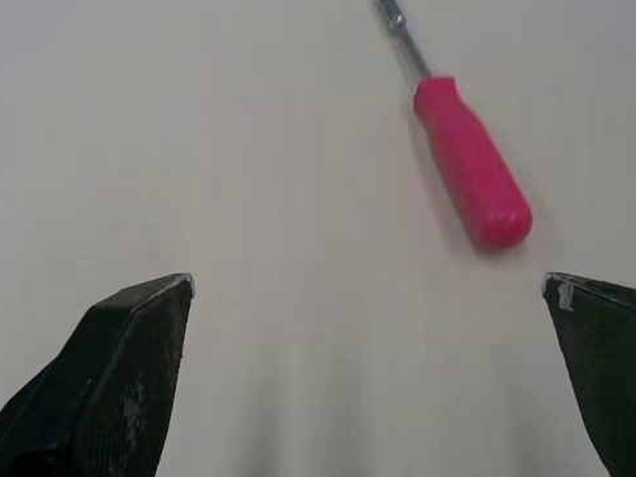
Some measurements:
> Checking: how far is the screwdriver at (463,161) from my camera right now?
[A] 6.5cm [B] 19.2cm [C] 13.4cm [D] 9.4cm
B
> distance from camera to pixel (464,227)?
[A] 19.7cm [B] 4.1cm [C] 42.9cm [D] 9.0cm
A
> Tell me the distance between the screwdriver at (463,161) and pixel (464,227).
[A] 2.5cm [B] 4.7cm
A
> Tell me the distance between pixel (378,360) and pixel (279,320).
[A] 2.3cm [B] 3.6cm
B
